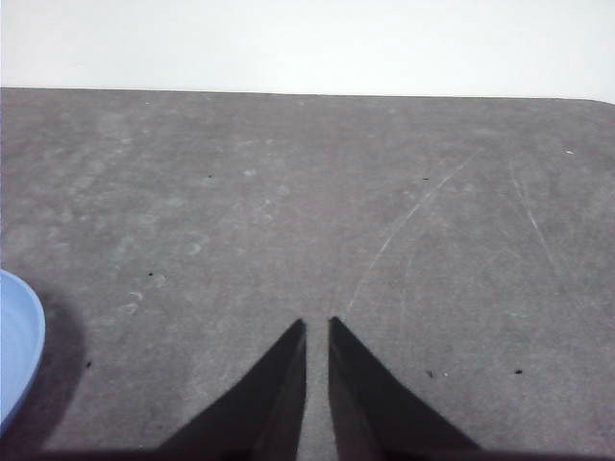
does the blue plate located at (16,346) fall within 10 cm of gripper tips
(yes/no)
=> no
